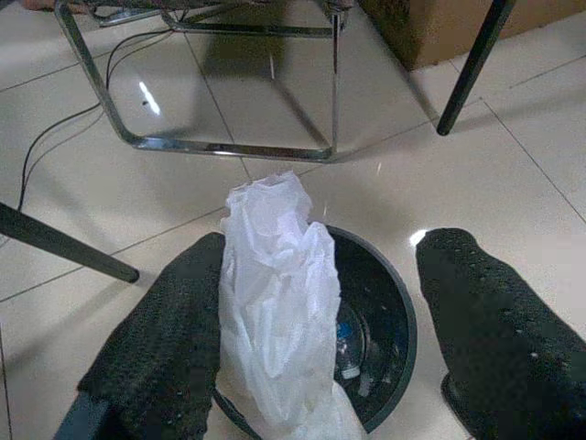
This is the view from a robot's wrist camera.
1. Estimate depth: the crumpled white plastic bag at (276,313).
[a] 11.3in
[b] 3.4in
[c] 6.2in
b
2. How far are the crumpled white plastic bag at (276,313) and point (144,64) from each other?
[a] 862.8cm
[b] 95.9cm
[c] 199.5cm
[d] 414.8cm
b
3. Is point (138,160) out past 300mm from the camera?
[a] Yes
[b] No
a
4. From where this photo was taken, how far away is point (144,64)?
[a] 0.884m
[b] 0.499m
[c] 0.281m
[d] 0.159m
a
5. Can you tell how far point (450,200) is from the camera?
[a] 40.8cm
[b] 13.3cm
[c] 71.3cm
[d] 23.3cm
c
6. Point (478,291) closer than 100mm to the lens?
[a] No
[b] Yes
b
